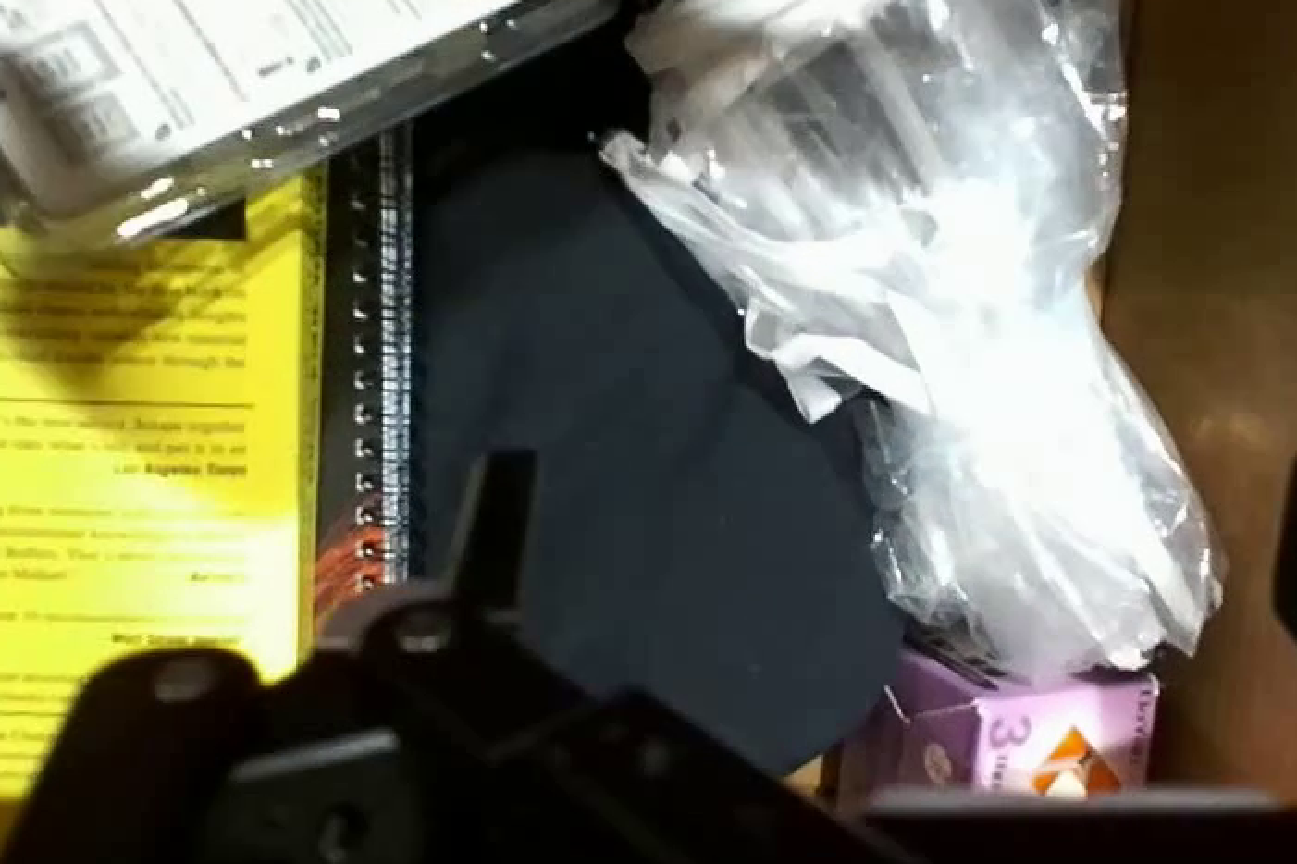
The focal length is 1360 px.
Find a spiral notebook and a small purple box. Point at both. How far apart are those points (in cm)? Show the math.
Spiral notebook: pixel (367, 235), depth ≈ 31.0 cm
Small purple box: pixel (966, 731), depth ≈ 34.9 cm
Offset across the image ≈ 19.1 cm
Depth offset = 34.9 - 31.0 = 3.9 cm
Distance = √(offset across the image² + depth offset²) = √(19.1² + 3.9²) = 19.5 cm
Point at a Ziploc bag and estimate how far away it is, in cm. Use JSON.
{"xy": [876, 167], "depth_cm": 30.8}
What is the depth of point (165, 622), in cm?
29.4
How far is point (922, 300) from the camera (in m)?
0.318
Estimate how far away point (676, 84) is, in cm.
31.2
